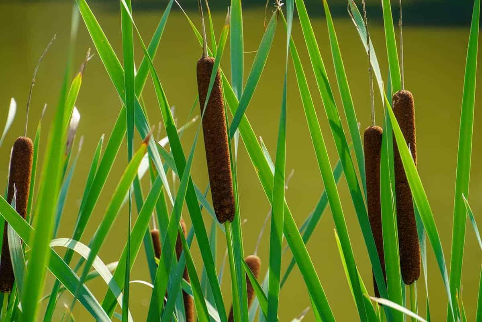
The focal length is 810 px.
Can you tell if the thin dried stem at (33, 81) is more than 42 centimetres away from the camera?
yes
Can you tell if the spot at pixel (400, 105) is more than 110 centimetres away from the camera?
no
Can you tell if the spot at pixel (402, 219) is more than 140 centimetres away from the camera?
no
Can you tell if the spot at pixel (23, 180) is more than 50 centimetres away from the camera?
yes
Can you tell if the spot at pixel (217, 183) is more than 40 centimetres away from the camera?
yes
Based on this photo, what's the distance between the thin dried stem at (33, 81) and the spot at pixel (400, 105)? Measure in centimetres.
approx 39.2 centimetres
